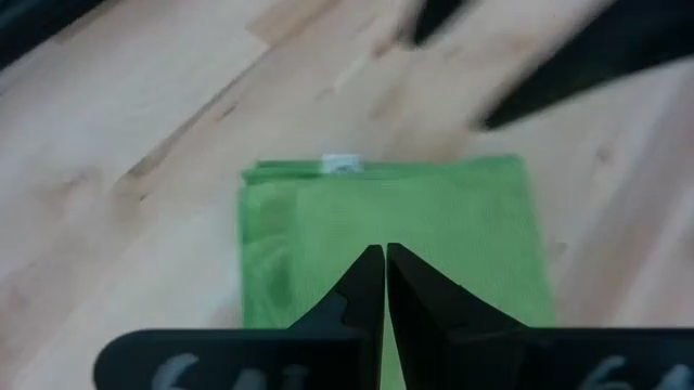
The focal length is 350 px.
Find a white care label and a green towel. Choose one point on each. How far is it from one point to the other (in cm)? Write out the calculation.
White care label: at (338, 163), depth: about 20.6 cm
Green towel: at (305, 232), depth: about 18.7 cm
Difference across the image: about 4.2 cm
Depth difference = 20.6 - 18.7 = 1.9 cm
Straight-line distance = sqrt(difference across the image^2 + depth difference^2) = sqrt(4.2^2 + 1.9^2) = 4.6 cm
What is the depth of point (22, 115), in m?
0.194
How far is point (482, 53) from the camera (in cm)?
23.9
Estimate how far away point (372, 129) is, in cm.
21.5
